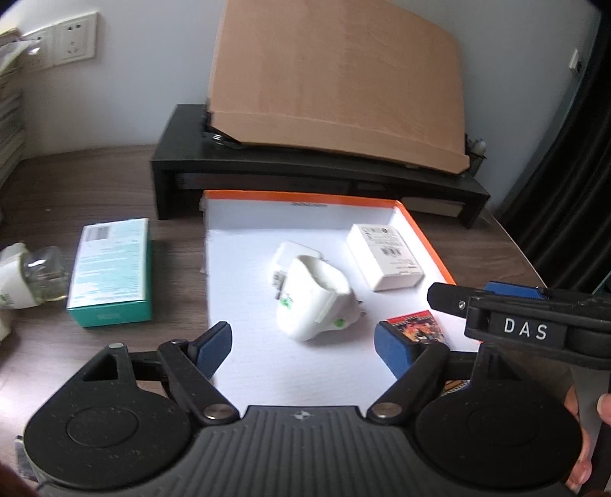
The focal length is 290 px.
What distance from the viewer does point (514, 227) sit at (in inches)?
28.90

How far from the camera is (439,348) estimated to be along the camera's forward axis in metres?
0.092

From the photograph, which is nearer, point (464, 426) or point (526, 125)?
point (464, 426)

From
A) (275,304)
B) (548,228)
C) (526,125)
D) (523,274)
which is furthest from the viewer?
(548,228)

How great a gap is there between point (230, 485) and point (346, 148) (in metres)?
0.329

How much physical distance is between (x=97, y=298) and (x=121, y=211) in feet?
0.499

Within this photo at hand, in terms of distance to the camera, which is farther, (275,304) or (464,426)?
(275,304)

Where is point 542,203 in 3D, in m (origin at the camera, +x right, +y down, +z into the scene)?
(0.727, -0.179, 0.632)

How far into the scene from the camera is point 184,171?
314 mm

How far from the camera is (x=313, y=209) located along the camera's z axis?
1.025 ft

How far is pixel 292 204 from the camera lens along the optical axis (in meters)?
0.302

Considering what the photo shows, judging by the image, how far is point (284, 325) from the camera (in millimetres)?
218

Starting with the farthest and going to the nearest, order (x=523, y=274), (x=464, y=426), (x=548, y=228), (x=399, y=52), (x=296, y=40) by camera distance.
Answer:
(x=548, y=228) > (x=523, y=274) > (x=399, y=52) > (x=296, y=40) > (x=464, y=426)

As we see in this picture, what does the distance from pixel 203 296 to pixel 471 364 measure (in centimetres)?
21.7

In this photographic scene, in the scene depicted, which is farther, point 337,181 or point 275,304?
point 337,181

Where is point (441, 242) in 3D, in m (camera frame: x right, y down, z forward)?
(0.204, -0.029, 0.391)

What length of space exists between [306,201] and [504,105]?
61.3 centimetres

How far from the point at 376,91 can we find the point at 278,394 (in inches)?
14.44

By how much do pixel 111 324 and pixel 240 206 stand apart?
170mm

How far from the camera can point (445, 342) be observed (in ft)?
0.794

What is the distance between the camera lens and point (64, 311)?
18.7 centimetres

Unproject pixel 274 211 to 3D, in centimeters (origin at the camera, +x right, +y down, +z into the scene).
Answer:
(-3.2, -5.4, 30.1)
